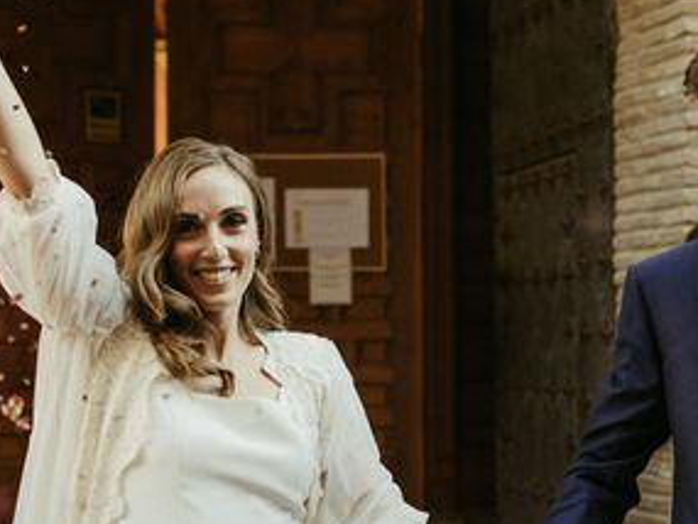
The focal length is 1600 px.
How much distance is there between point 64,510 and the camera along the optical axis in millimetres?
2794

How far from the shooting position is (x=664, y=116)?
7.16m

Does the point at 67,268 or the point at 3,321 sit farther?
the point at 3,321

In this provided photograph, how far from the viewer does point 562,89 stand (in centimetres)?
904

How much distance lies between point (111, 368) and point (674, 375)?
0.99 meters

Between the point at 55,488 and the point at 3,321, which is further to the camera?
the point at 3,321

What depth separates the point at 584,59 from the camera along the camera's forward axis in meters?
8.71

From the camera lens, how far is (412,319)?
11152mm

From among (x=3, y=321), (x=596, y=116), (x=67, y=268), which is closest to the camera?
(x=67, y=268)

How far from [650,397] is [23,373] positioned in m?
7.85

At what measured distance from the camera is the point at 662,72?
23.7ft

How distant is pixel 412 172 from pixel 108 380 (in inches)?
327

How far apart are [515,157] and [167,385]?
23.7 feet

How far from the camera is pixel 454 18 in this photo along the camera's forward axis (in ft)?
36.7

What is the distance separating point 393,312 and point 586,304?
269 centimetres

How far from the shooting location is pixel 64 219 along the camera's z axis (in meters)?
2.66

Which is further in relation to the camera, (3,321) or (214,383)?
(3,321)

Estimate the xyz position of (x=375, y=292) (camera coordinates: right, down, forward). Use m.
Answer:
(0.19, 0.21, 11.09)

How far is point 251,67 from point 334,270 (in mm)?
1481

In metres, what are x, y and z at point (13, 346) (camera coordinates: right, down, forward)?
(-2.10, 0.54, 10.25)

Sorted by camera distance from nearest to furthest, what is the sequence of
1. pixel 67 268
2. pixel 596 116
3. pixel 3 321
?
pixel 67 268
pixel 596 116
pixel 3 321

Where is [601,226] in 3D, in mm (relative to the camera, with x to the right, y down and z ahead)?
(1333, -189, 8391)

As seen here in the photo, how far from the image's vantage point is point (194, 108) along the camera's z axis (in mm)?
10827
